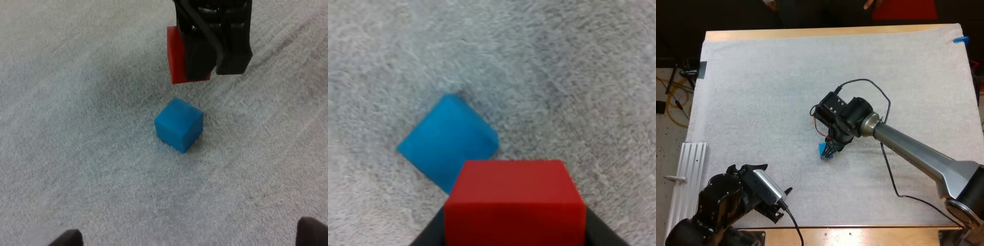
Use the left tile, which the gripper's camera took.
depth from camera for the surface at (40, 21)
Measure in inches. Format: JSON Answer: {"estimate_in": 20.6}
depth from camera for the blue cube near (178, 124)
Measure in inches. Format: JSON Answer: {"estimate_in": 13.8}
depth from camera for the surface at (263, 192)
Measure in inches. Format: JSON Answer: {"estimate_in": 13.4}
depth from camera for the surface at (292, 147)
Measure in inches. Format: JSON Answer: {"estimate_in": 14.0}
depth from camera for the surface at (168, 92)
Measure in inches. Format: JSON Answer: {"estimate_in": 16.7}
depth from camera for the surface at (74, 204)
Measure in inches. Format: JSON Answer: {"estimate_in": 14.3}
